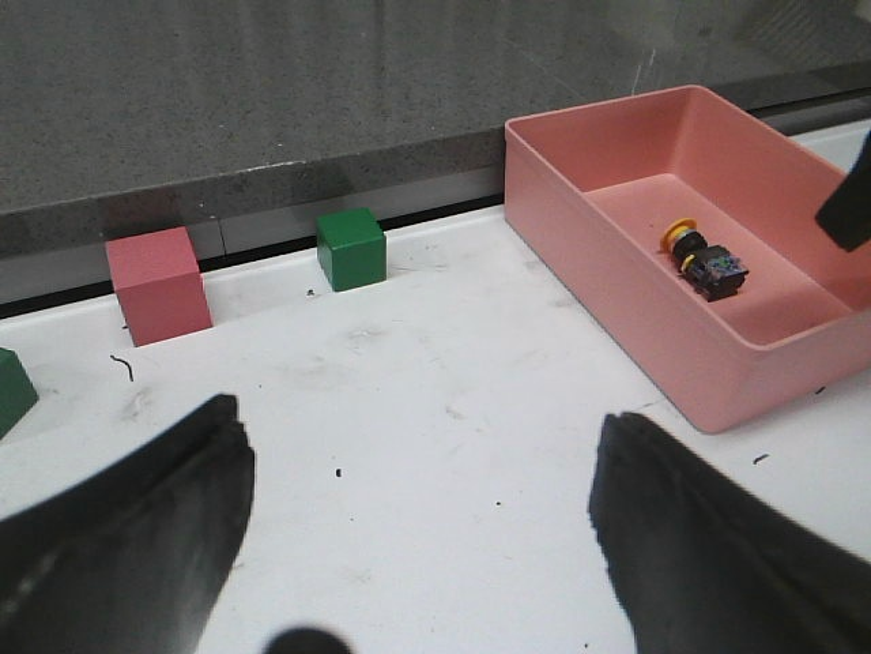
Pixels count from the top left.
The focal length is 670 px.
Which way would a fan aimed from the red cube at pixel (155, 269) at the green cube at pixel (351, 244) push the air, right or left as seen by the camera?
Right

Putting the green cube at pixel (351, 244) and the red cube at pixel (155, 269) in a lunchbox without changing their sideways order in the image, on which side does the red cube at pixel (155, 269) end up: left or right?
Left

